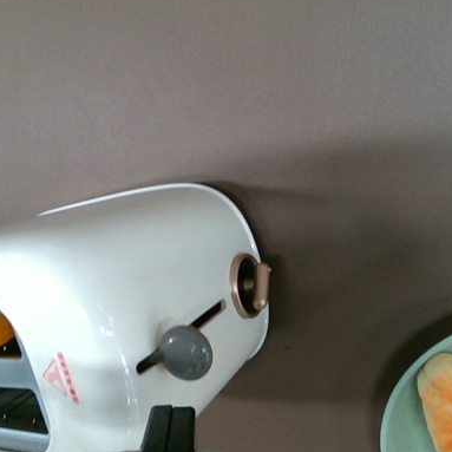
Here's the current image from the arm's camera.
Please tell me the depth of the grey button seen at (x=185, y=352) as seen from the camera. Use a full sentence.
The camera sees the grey button seen at (x=185, y=352) at a depth of 18.7 centimeters.

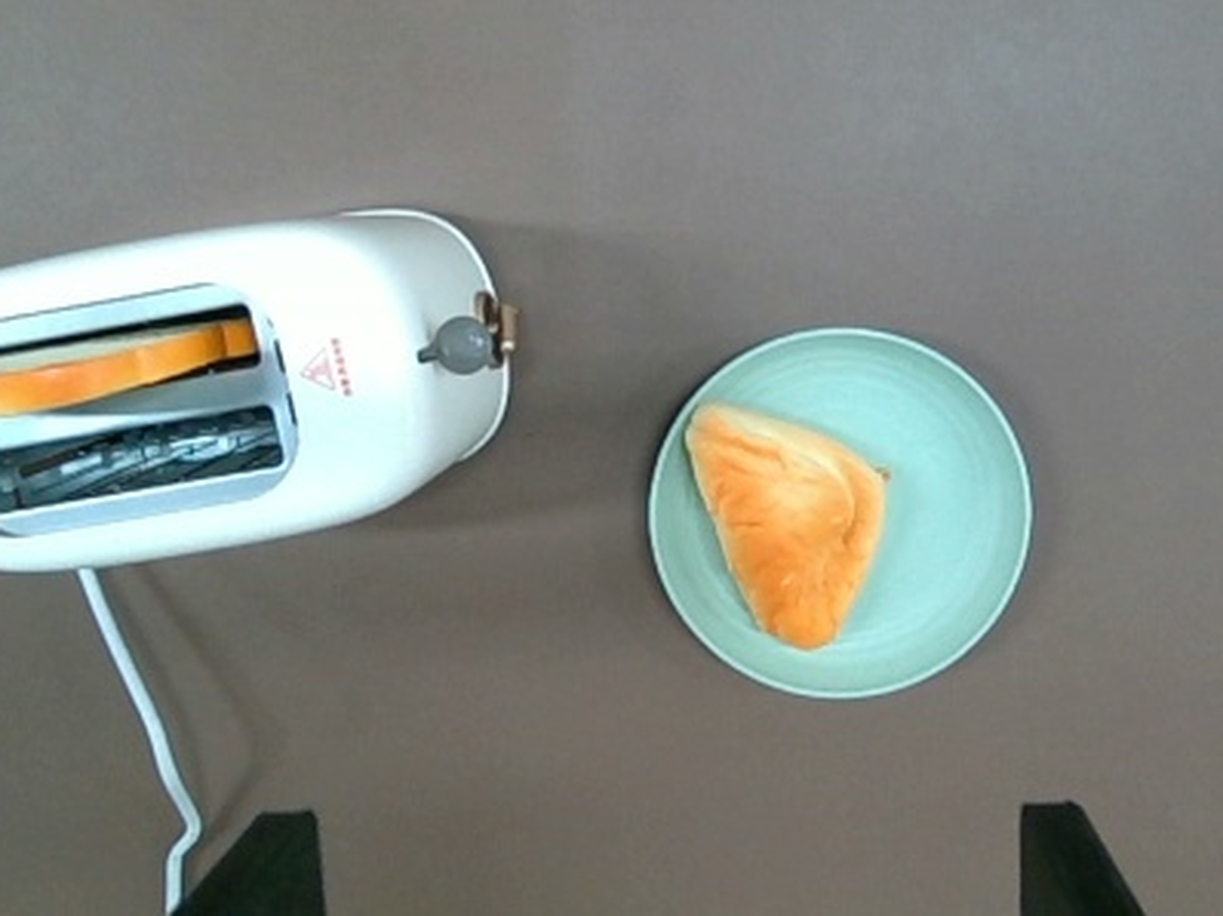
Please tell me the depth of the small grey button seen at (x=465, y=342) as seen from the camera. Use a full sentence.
The camera sees the small grey button seen at (x=465, y=342) at a depth of 49.5 centimeters.

